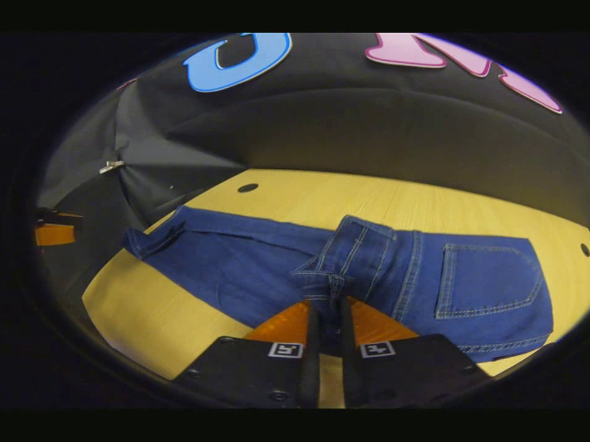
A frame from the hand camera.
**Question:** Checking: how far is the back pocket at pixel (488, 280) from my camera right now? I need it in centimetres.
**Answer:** 11.6 cm

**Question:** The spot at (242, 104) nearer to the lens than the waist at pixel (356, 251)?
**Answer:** no

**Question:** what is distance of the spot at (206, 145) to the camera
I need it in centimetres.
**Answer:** 51.5 cm

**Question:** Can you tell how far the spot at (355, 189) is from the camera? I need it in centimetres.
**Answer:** 37.3 cm

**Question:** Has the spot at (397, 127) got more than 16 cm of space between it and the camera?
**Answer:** yes

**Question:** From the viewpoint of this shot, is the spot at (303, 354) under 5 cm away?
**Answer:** no

